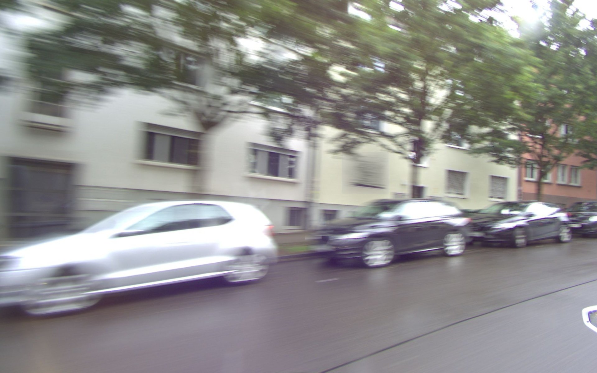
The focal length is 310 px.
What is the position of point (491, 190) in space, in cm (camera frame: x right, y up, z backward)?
(1225, -11, -1968)

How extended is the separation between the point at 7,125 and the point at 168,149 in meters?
4.18

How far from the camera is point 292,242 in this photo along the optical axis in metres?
9.86

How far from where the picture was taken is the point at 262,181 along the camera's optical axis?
13.0 metres

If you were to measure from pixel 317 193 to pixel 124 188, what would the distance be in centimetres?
788

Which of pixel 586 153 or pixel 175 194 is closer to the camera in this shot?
pixel 175 194

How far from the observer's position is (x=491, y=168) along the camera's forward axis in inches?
763

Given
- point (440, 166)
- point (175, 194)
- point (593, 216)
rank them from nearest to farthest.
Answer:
point (175, 194)
point (593, 216)
point (440, 166)

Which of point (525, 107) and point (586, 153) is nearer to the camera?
point (525, 107)

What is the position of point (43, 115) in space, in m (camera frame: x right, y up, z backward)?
(-7.54, 2.07, -8.96)

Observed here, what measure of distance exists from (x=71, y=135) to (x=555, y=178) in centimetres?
2810

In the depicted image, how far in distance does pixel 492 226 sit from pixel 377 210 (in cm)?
378

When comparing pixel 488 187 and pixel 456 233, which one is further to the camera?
pixel 488 187

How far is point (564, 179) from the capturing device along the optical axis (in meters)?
22.1

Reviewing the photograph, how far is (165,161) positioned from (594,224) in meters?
16.3

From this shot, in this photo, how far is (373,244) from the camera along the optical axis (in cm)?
658

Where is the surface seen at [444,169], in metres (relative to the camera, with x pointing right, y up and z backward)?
(8.39, 1.06, -17.88)

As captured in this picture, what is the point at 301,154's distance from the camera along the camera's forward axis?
14129 mm

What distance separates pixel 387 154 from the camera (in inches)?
634

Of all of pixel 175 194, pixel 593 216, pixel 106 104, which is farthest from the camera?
pixel 593 216

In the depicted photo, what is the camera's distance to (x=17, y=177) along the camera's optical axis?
8.80 metres

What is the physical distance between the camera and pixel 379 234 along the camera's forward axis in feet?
22.7

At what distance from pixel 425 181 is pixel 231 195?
1092cm
